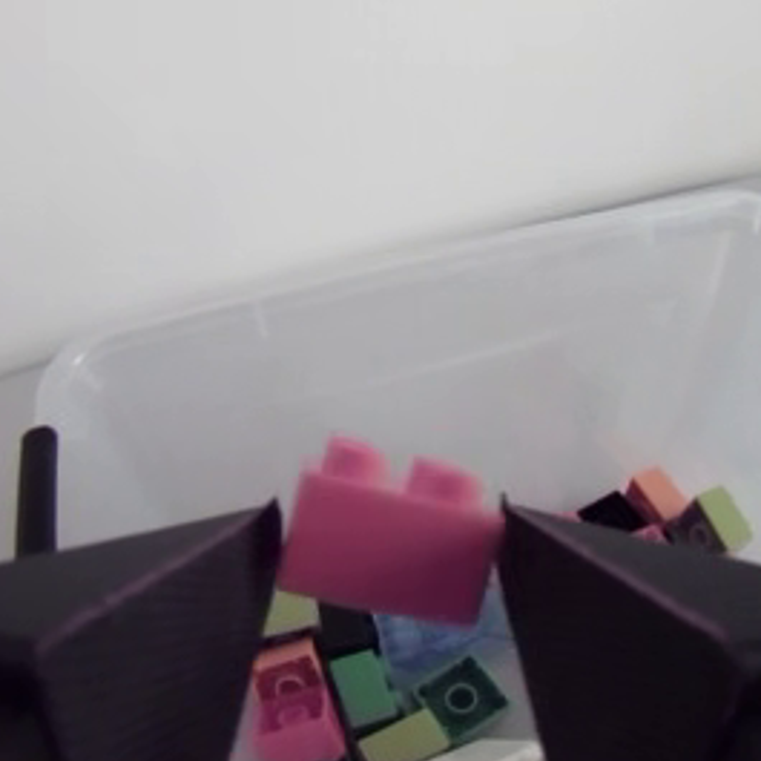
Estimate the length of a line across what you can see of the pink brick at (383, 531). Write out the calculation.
Actual size ≈ 3.5 cm
Opposite edges: (291, 508), (495, 559)
Size in pixels = √((495 - 291)² + (559 - 508)²) = 210 px
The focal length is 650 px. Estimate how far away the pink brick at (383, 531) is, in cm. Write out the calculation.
Distance = focal length · actual size / size in pixels = 650 · 3.5 / 210 = 10.8 cm
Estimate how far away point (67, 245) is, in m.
0.41
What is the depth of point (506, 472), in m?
0.28
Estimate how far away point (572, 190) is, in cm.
55.5
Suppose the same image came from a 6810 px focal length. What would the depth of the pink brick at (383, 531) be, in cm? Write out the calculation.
Distance = focal length · actual size / size in pixels = 6810 · 3.5 / 210 = 113.5 cm
